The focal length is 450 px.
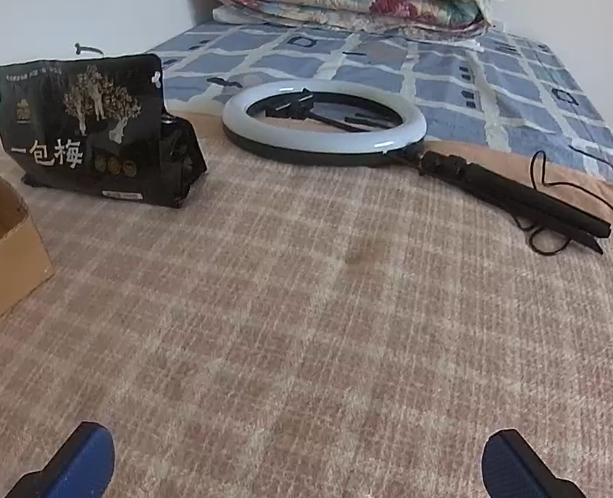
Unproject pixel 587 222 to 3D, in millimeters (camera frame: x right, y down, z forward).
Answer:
(276, -33, 377)

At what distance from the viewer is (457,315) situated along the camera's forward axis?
31.4 cm

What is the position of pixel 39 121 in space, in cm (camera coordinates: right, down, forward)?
(-27.4, -14.0, 39.0)

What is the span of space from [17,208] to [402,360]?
329 millimetres

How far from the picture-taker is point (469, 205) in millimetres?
420

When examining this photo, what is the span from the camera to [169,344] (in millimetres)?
287

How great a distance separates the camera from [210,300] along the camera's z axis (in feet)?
1.04

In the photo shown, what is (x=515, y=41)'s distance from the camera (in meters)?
1.18

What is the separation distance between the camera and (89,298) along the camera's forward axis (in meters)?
0.32

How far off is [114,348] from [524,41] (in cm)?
145.1

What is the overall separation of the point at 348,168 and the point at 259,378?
266 millimetres

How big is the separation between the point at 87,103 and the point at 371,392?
34.8 centimetres

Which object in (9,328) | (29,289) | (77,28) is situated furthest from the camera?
(77,28)

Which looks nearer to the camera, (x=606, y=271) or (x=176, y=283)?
(x=176, y=283)

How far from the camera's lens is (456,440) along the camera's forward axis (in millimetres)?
237

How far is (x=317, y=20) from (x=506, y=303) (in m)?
0.94

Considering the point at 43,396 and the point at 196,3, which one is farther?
the point at 196,3

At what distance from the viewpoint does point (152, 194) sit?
1.304 feet

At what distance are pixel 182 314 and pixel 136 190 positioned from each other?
0.15m

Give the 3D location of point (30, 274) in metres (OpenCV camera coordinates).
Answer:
(-0.223, 0.016, 0.310)

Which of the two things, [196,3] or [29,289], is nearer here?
[29,289]

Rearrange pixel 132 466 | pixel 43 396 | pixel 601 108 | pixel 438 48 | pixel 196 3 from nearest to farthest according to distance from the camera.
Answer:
1. pixel 132 466
2. pixel 43 396
3. pixel 438 48
4. pixel 196 3
5. pixel 601 108

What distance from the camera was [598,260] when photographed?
0.37 metres
